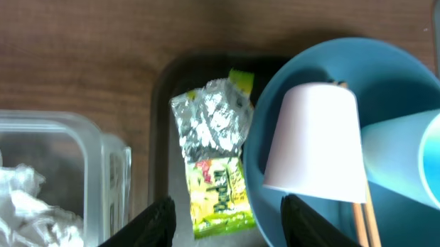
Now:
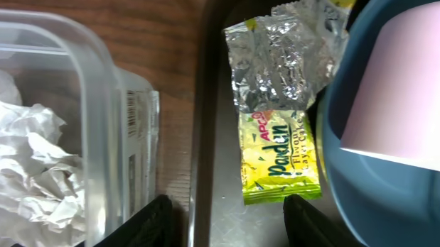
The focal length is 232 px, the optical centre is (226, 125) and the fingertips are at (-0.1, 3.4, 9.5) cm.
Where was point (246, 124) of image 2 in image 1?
[192, 172]
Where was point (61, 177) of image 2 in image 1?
[44, 227]
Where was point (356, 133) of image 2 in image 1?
[272, 174]
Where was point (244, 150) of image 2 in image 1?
[192, 192]
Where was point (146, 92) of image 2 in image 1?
[121, 152]
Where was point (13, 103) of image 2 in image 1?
out of view
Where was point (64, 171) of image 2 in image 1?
[47, 221]
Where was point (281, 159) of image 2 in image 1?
[223, 197]
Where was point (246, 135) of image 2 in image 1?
[192, 180]
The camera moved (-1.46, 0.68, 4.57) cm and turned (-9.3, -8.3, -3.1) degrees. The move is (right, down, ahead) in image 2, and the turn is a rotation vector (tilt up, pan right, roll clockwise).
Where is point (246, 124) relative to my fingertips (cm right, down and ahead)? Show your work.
Match in image 1: (192, 172)
Lens distortion: small
With the camera's turn undone = (192, 172) rotated by (9.3, 8.3, 3.1) degrees = (225, 132)
Parallax in x = 225 - 246 = -21 px
Pixels from centre = 225 - 226 = -1 px
Depth = (focal length * move right - pixels from centre * move ahead) / parallax = (232 * (-1.46) - (-1) * 4.57) / (-21) = (-338.72 - (-4.57)) / (-21) = -334.15 / (-21) = 15.9 cm
Right of the camera = (x - centre x) * depth / focal length = (246 - 226) * 15.9 / 232 = 1.4 cm
Down from the camera = (y - centre y) * depth / focal length = (124 - 125) * 15.9 / 232 = -0.1 cm
Offset = (right, down, depth) - fingertips = (1.4, -0.1, 15.9) - (-0.1, 3.4, 9.5) = (1.5, -3.5, 6.4) cm
Is that point where the fingertips would close? no
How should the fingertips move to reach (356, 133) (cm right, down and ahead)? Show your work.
Match in image 1: (272, 174)
Lens distortion: small
With the camera's turn undone = (272, 174) rotated by (9.3, 8.3, 3.1) degrees = (305, 140)
Parallax in x = 305 - 356 = -51 px
Pixels from centre = 305 - 226 = 79 px
Depth = (focal length * move right - pixels from centre * move ahead) / parallax = (232 * (-1.46) - 79 * 4.57) / (-51) = (-338.72 - 361.03) / (-51) = -699.75 / (-51) = 13.7 cm
Right of the camera = (x - centre x) * depth / focal length = (356 - 226) * 13.7 / 232 = 7.7 cm
Down from the camera = (y - centre y) * depth / focal length = (133 - 125) * 13.7 / 232 = 0.5 cm
Offset = (right, down, depth) - fingertips = (7.7, 0.5, 13.7) - (-0.1, 3.4, 9.5) = (7.8, -2.9, 4.2) cm
Is that point where the fingertips would close? no
